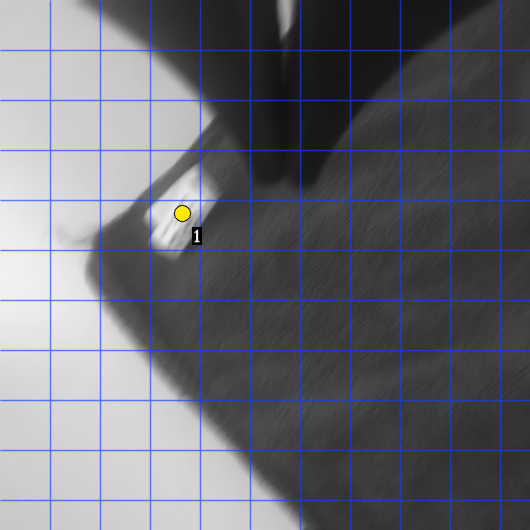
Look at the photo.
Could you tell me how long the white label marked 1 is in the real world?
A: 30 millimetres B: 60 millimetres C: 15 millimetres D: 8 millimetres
A

